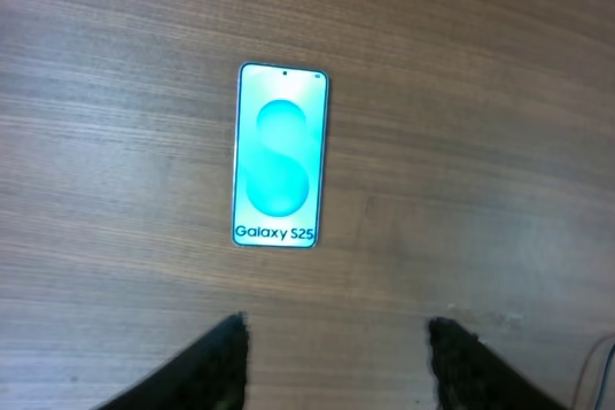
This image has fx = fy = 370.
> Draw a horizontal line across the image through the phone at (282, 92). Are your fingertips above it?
No.
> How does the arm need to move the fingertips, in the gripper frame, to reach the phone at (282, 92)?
Left: 50 millimeters, up: 22 millimeters, forward: 232 millimeters.
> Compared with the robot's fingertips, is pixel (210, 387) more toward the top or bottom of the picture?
Bottom.
